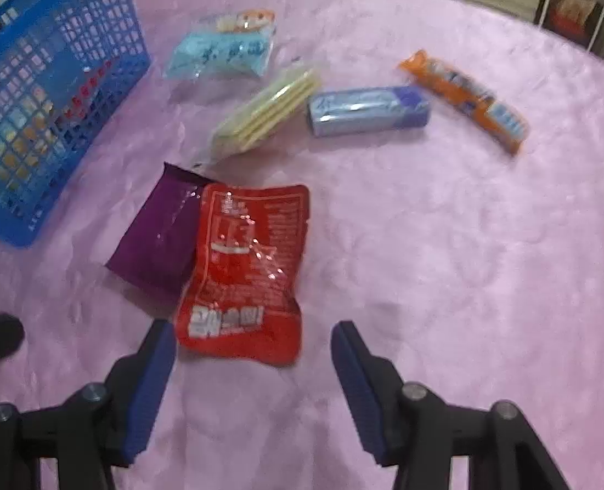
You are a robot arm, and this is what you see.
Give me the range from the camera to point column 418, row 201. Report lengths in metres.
Relative to the camera, point column 418, row 201 sits at a depth of 0.176 metres.
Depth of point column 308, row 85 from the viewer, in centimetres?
From where the picture was taken, point column 308, row 85 is about 18.6 centimetres away.
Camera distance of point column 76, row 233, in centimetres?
In camera coordinates, point column 76, row 233 has a depth of 17.8 centimetres.
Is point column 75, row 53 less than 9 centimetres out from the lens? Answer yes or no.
No.
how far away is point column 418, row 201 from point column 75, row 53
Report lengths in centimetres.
The 3D distance between point column 75, row 53 and point column 418, row 201 comes to 24.2 centimetres.
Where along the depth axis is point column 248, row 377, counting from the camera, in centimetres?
From the lens, point column 248, row 377 is about 14.0 centimetres away.
